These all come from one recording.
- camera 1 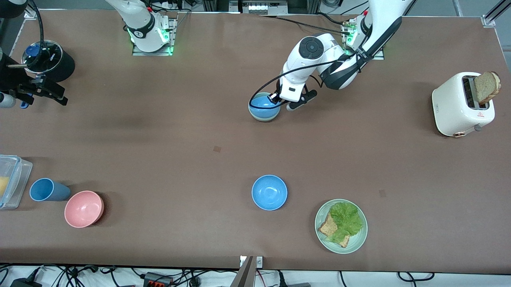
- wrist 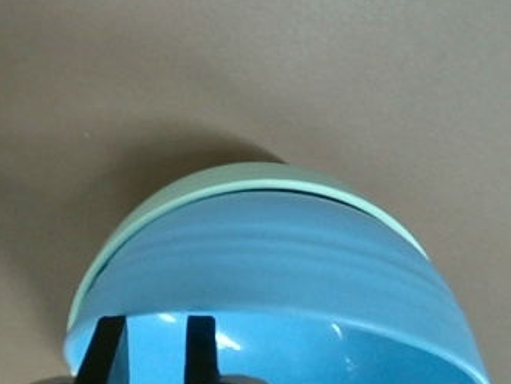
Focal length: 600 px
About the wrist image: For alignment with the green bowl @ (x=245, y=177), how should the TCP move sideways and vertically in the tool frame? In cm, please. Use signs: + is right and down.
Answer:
[2.7, -4.1]
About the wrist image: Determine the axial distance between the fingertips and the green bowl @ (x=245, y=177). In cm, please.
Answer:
4.3
